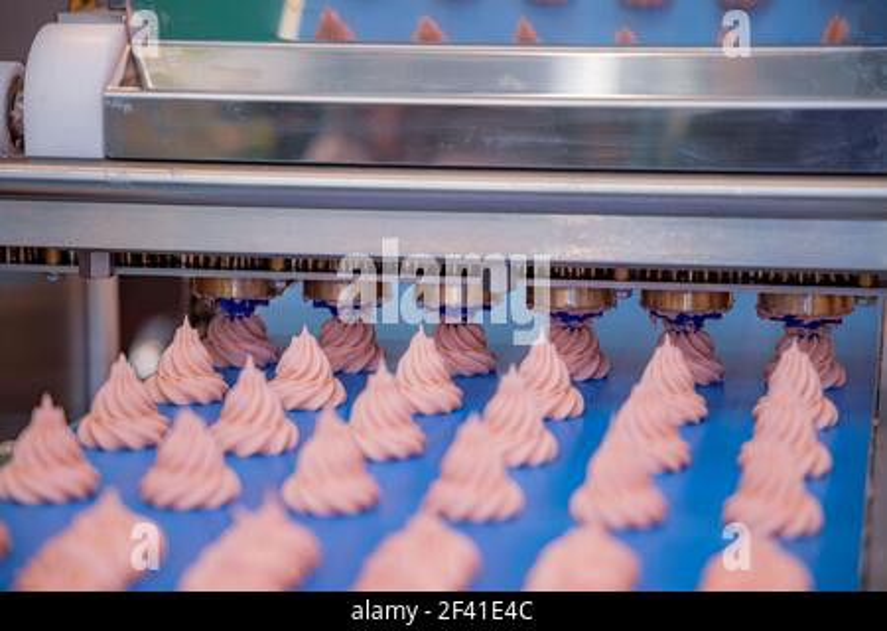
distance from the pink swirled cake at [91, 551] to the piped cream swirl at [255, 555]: 5.8 centimeters
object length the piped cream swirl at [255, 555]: 5.0 centimeters
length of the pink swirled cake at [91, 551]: 5.2 centimeters
